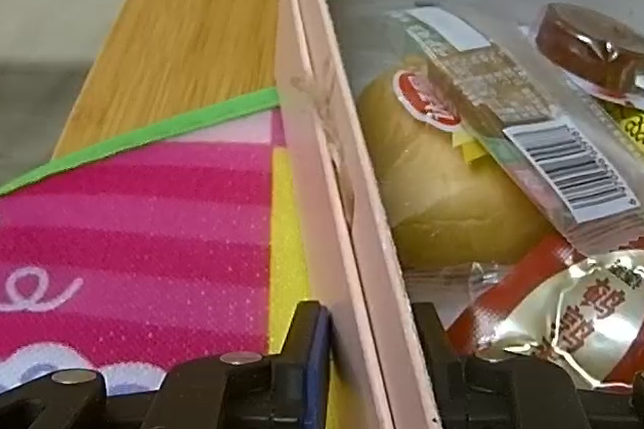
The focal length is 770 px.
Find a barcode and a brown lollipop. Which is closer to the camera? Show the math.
Barcode: at (572, 170), depth ≈ 16.7 cm
Brown lollipop: at (594, 47), depth ≈ 22.2 cm
Depths: 16.7 < 22.2
Closer: barcode
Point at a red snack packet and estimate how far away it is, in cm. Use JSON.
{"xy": [625, 324], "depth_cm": 15.0}
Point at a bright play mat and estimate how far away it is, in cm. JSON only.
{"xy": [113, 221], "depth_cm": 20.0}
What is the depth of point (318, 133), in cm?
16.5
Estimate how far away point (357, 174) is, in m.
0.134
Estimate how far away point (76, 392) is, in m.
0.084
